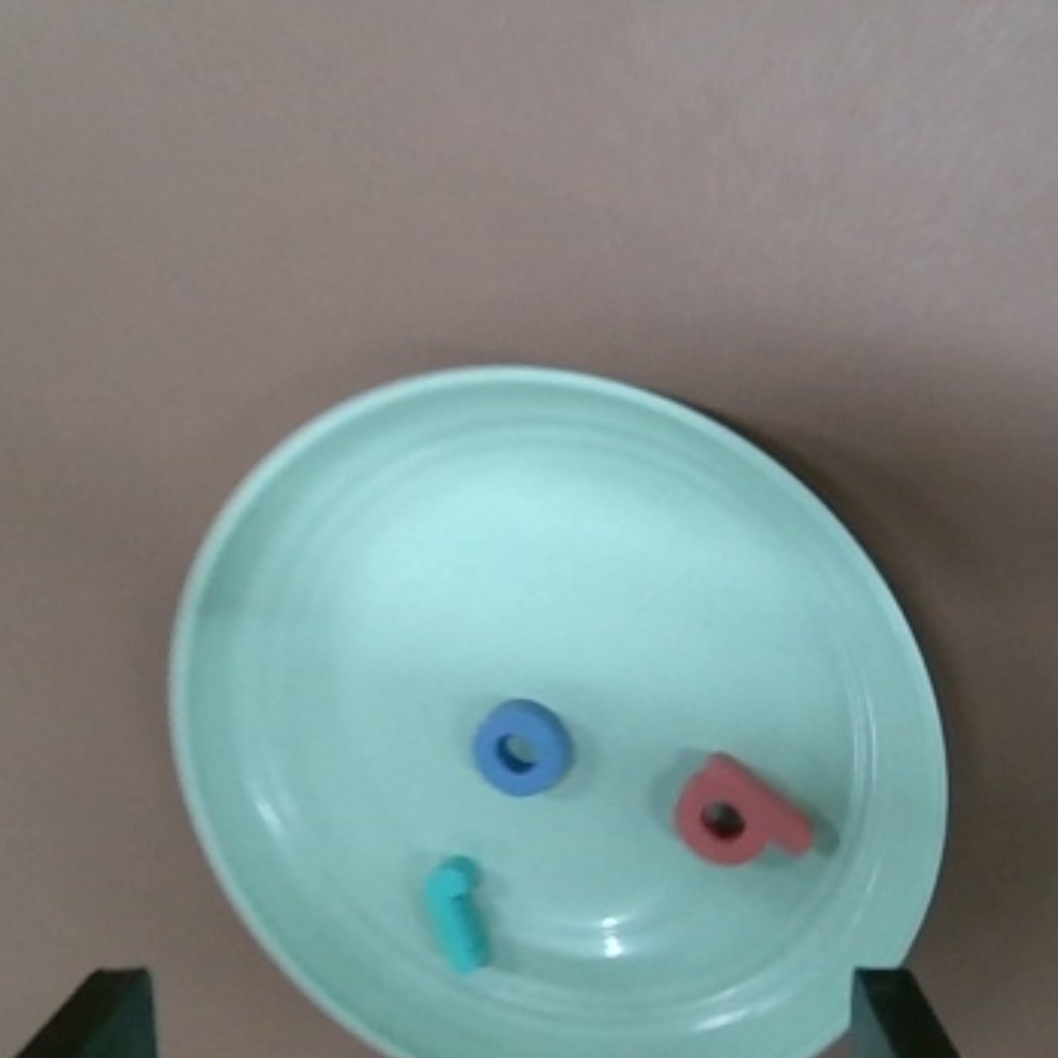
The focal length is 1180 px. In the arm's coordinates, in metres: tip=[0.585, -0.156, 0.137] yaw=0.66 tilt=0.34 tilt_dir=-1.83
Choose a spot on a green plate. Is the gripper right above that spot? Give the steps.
Green plate: pixel (284, 643)
Where the gripper would land: (692, 642)
Error right in the image ≈ -0.110 m
Error up in the image ≈ -0.008 m
Image right, in the arm's axes = (cos(yaw), sin(yaw)) = (cos(0.66), sin(0.66)) = (0.790, 0.613)
Image up, in the arm's axes = (-sin(yaw), cos(yaw)) = (-0.613, 0.790)
Move = error right × image right + error up × image up = -0.110 × (0.790, 0.613) + (-0.008) × (-0.613, 0.790) = (-0.082, -0.074) m
Target = tip + move = (0.585, -0.156) + (-0.082, -0.074) = (0.503, -0.230) m
Distance to move = √((-0.082)² + (-0.074)²) = 0.110 m
Lined up (within 0.02 m)? 0.110 ≥ 0.02, so no
